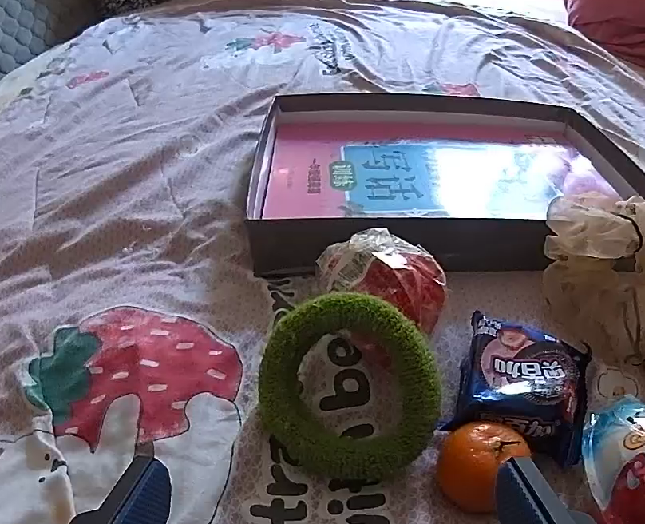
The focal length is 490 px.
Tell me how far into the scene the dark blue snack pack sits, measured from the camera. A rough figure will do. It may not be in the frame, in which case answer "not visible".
20cm
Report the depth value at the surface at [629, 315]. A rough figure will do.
22cm
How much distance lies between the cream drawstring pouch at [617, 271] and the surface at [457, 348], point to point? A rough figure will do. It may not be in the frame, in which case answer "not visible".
10cm
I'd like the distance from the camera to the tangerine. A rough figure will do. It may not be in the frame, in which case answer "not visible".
17cm
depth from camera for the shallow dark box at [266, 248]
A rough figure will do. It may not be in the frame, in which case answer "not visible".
28cm
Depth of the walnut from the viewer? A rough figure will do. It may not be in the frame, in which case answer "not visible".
not visible
